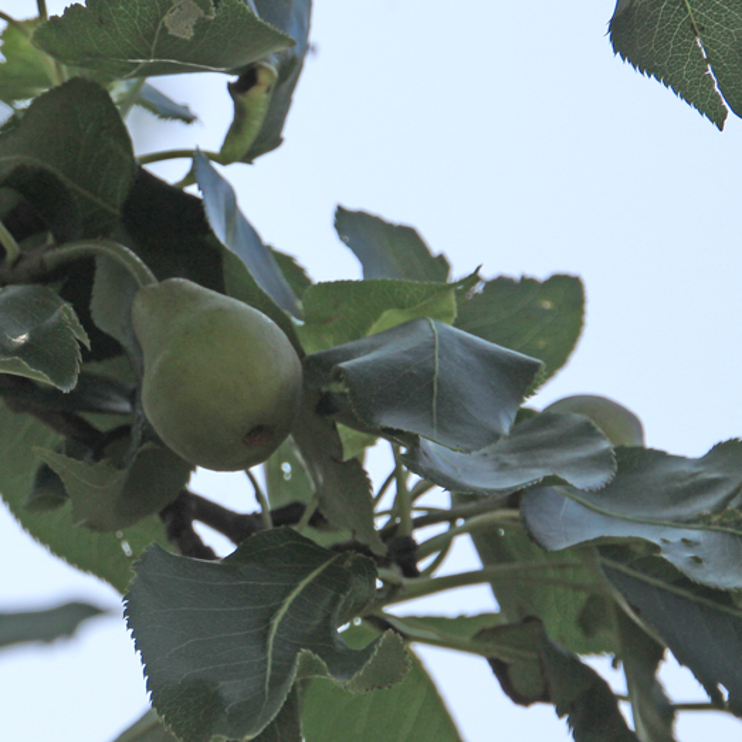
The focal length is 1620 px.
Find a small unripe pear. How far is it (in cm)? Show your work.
Location: (214, 375)
Edge pixels: (158, 283), (267, 458)
Apparent size = sqrt((267 - 158)^2 + (458 - 283)^2) = 206 px
True size: about 4.1 cm
Depth = focal length * true size / apparent size = 1620 * 4.1 / 206 = 32.2 cm
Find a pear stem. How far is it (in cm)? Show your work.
Location: (101, 251)
Edge pixels: (46, 253), (153, 273)
Apparent size = sqrt((153 - 46)^2 + (273 - 253)^2) = 109 px
True size: about 2.4 cm
Depth = focal length * true size / apparent size = 1620 * 2.4 / 109 = 35.7 cm
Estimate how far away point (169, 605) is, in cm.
31.9
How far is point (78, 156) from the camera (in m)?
0.36
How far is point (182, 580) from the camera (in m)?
0.33
